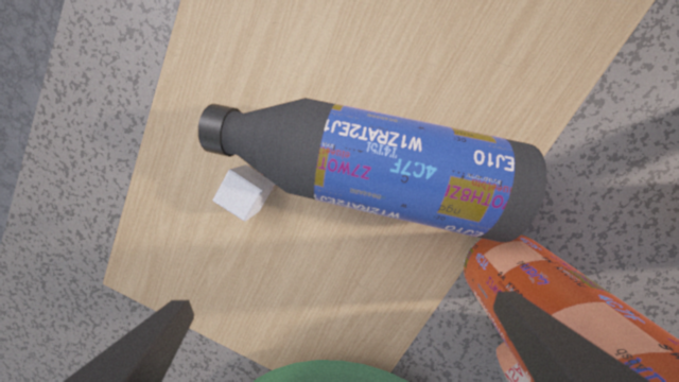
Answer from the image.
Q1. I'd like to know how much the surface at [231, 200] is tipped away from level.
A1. around 0°

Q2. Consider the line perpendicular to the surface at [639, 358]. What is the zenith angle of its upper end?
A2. around 90°

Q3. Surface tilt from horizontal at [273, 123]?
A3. around 37°

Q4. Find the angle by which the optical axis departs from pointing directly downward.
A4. around 15°

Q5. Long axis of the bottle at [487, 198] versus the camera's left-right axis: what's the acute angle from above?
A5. around 12°

